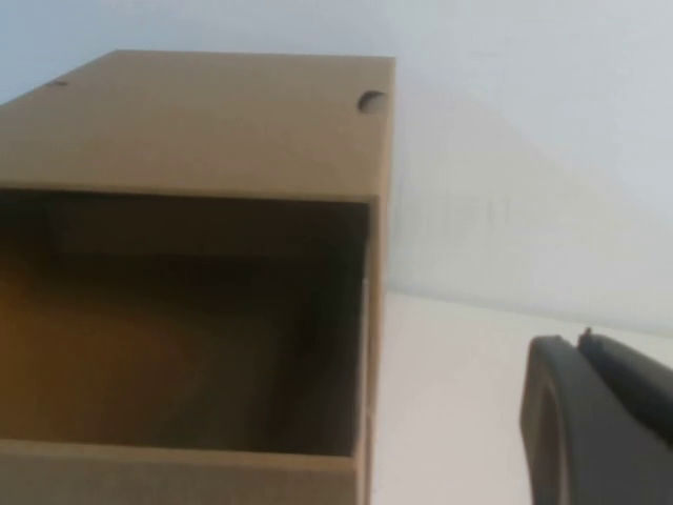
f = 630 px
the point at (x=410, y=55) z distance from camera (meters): 0.61
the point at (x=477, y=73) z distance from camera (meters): 0.60
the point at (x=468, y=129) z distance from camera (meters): 0.63
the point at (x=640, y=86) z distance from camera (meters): 0.58
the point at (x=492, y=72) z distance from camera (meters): 0.60
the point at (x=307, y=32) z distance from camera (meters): 0.62
